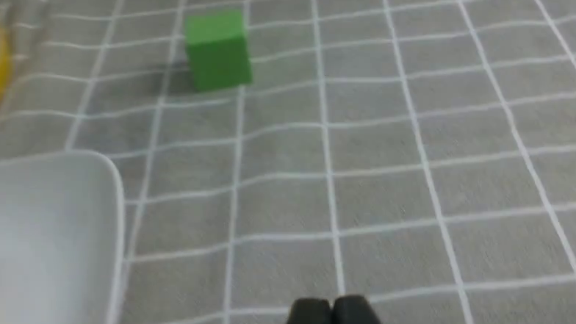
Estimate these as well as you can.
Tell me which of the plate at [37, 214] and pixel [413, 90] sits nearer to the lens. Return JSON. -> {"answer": "plate at [37, 214]"}
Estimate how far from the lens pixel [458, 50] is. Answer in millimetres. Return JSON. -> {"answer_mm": 406}
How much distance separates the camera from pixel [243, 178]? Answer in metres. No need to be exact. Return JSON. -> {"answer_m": 0.34}
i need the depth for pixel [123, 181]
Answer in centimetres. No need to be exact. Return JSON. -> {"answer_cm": 35}
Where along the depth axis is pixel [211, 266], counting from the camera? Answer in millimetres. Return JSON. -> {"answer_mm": 299}
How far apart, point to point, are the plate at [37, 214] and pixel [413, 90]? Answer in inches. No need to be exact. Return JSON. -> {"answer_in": 8}
